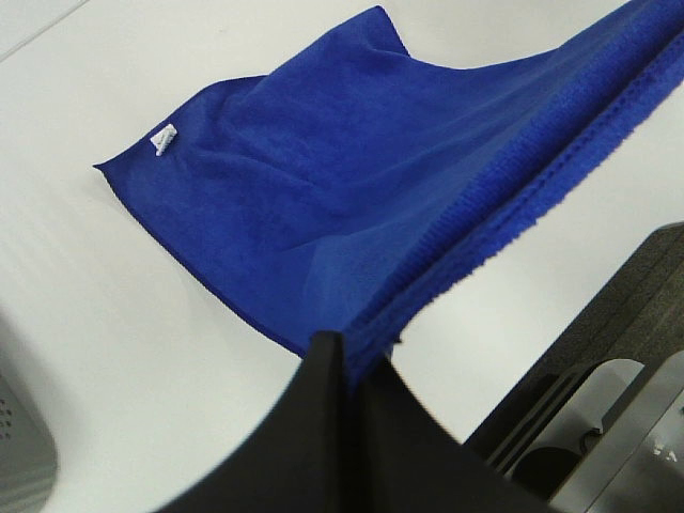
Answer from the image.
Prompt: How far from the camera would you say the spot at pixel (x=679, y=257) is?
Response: 1287mm

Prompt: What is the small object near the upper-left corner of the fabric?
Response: A white tag

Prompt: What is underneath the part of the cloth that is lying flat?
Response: The flat part of the cloth is lying on a white surface.

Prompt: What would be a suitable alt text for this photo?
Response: A dark gripper holds a blue cloth over a white surface.

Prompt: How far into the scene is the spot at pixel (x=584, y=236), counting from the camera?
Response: 487mm

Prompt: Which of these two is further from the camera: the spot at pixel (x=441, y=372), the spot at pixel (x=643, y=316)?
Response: the spot at pixel (x=643, y=316)

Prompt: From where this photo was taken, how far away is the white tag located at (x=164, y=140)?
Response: 509mm

